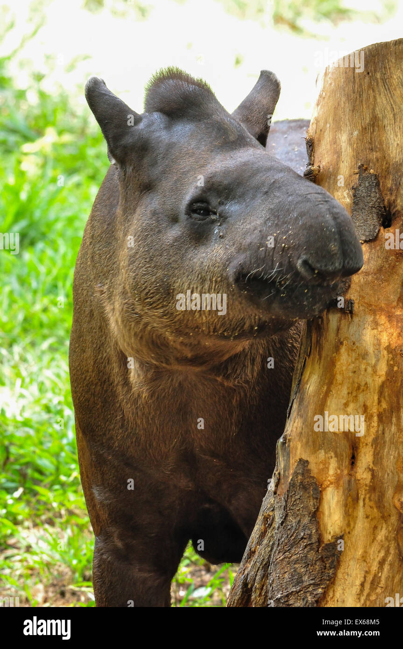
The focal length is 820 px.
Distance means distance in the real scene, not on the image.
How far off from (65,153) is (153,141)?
7257 millimetres

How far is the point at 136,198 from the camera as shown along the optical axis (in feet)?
12.0

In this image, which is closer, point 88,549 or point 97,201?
point 97,201

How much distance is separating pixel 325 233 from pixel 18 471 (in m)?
4.28

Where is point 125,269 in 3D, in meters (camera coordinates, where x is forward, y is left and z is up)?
(3.61, 0.34, 0.24)

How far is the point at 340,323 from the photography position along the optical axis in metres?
3.20

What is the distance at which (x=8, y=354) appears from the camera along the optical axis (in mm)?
7410

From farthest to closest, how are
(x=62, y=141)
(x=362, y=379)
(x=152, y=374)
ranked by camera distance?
(x=62, y=141) > (x=152, y=374) > (x=362, y=379)

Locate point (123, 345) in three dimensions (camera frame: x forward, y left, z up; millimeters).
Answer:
(3824, 366, -99)

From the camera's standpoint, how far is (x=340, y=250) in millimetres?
2775

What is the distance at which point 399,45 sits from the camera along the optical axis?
3.35 meters

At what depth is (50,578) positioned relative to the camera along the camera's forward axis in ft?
18.2

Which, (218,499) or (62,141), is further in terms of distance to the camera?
(62,141)

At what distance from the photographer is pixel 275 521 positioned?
3.18 meters

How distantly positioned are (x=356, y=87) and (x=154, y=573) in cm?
263

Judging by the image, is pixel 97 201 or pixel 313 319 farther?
pixel 97 201

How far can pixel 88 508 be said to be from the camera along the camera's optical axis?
172 inches

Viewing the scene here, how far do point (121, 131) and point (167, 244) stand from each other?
0.66 meters

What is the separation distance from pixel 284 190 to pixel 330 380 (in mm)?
771

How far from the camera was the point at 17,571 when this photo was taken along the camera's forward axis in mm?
5555

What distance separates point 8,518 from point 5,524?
26 cm

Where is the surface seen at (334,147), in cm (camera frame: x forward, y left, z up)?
(338, -55, 73)

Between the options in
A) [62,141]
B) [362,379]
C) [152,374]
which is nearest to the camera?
[362,379]
